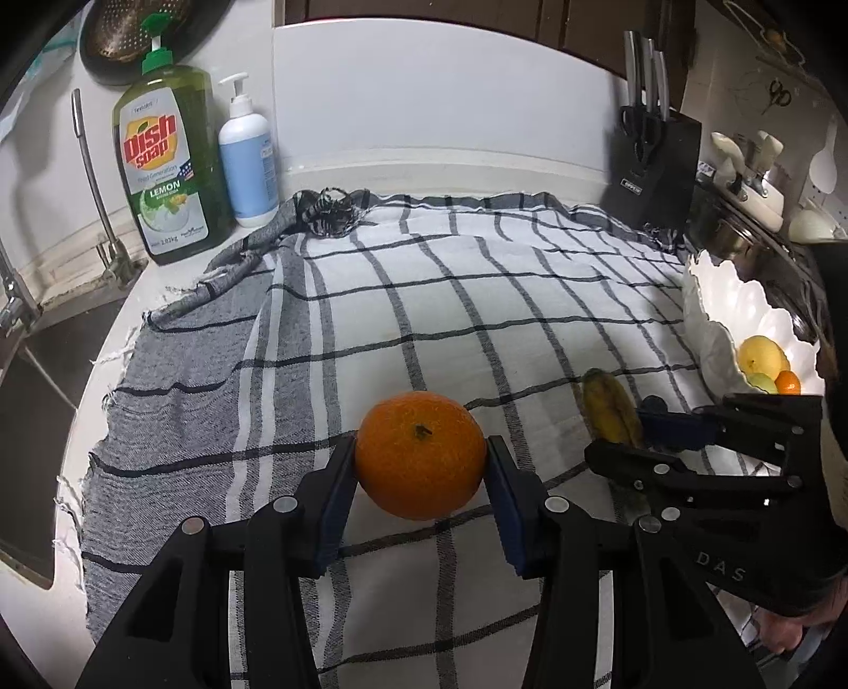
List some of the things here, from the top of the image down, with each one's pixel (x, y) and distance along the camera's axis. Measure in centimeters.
black knife block: [659, 195], 34.9 cm
checkered cloth: [246, 385], 18.2 cm

